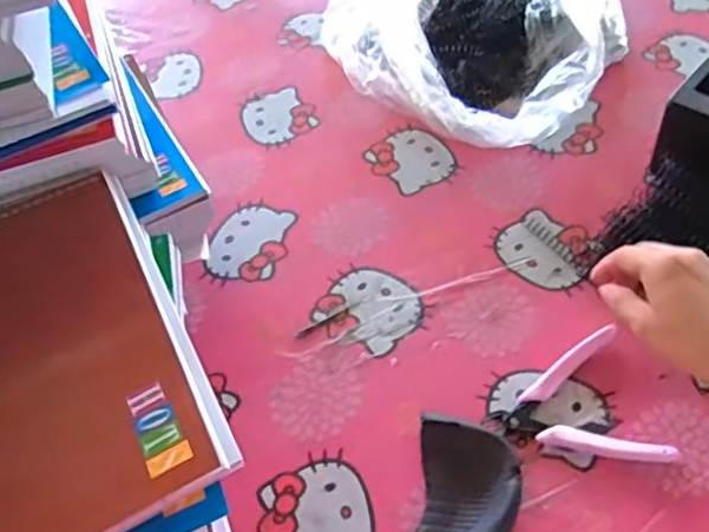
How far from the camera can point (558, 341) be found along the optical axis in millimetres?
522

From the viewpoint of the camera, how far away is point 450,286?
56.1 cm

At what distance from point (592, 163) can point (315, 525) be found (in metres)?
0.39

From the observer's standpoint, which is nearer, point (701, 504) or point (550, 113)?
point (701, 504)

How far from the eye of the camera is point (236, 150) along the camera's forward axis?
2.247ft

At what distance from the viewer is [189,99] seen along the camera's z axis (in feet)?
2.41

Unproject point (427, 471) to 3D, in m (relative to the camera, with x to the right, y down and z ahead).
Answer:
(0.050, 0.138, 0.473)

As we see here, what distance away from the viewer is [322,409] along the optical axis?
20.46 inches

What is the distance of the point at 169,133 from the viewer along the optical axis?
1.773ft

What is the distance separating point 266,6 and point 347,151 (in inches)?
10.81

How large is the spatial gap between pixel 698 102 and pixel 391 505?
0.39 meters

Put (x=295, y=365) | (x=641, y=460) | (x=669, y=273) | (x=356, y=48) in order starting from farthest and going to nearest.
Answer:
(x=356, y=48)
(x=295, y=365)
(x=641, y=460)
(x=669, y=273)

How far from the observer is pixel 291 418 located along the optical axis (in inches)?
20.40

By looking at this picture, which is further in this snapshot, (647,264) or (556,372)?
(556,372)

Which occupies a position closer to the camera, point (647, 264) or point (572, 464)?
point (647, 264)

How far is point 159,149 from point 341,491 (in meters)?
0.28

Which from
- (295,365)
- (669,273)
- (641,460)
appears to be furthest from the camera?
(295,365)

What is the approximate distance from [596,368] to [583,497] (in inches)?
3.72

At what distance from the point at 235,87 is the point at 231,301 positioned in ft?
0.90

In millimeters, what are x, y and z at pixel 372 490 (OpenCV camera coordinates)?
(13, 152, 481)

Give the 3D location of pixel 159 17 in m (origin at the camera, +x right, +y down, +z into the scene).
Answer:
(-0.237, -0.303, 0.832)

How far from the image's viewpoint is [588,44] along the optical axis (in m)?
0.63

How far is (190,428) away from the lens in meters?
0.32
